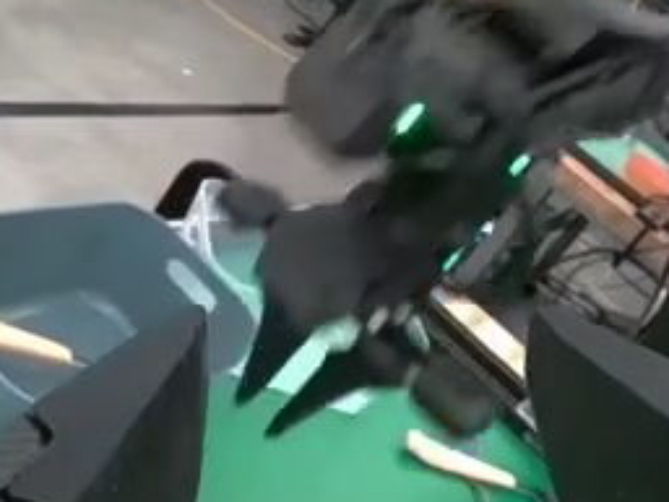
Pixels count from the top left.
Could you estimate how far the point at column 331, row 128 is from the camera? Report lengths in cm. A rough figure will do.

35 cm.

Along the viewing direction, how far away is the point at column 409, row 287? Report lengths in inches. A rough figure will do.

15 in.

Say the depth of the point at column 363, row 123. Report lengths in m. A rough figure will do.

0.35 m.

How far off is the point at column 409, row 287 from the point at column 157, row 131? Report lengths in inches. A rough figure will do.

104 in.

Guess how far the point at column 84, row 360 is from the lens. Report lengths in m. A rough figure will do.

0.55 m.

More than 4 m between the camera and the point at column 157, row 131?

No.

